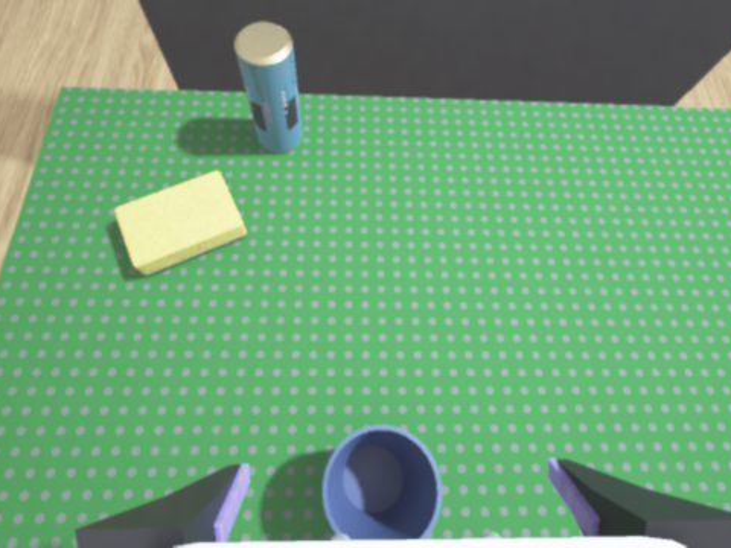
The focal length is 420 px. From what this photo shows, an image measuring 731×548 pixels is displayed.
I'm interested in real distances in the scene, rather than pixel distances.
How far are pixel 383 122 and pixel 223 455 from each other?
16.30 inches

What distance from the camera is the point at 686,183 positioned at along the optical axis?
1.714 feet

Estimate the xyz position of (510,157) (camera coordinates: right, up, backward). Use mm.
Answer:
(178, 144, -519)

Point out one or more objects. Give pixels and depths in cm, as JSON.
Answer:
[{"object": "sponge", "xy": [180, 224], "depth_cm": 42.2}, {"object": "can", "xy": [270, 84], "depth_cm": 39.9}, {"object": "cup", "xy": [383, 486], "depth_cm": 37.3}]

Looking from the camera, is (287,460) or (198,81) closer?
(287,460)

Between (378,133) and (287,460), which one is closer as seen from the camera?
(287,460)

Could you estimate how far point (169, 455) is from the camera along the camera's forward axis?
373 millimetres

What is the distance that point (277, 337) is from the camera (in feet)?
1.373

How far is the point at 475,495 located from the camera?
379 millimetres

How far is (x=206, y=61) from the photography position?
85.5cm

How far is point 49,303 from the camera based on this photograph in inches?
16.33

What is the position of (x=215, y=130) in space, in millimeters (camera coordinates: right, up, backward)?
(-183, 175, -505)

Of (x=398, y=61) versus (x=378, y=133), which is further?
(x=398, y=61)

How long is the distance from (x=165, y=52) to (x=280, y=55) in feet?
1.998

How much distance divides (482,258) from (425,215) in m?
0.079

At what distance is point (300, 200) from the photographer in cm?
47.8

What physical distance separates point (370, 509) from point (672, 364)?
1.109 ft

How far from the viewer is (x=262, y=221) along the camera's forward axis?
465 mm
